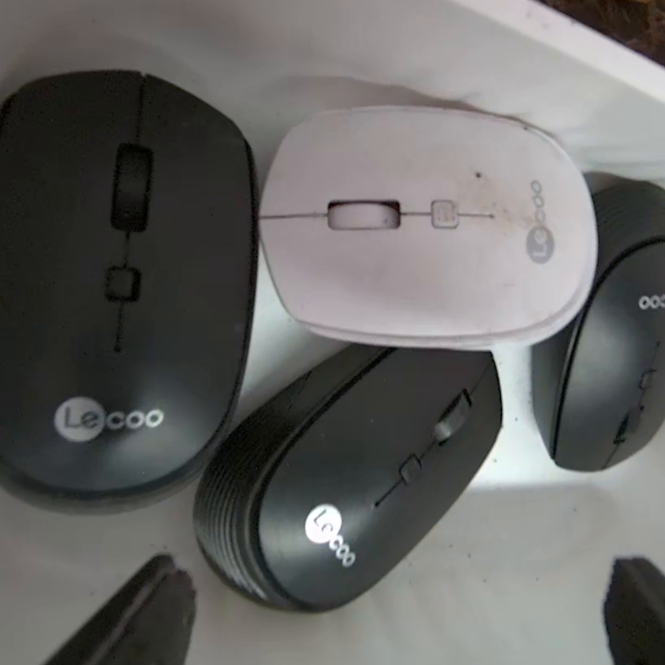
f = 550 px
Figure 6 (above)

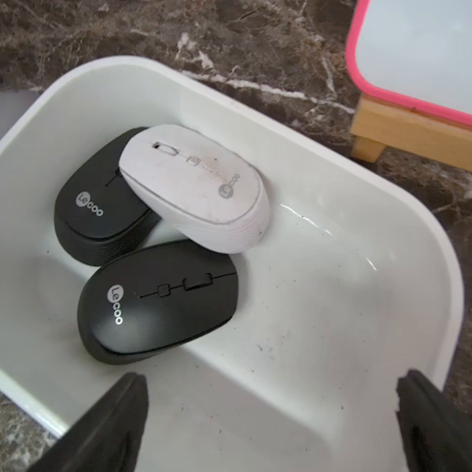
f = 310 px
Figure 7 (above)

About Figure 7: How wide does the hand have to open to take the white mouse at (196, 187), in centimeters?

Probably around 5.7 centimetres.

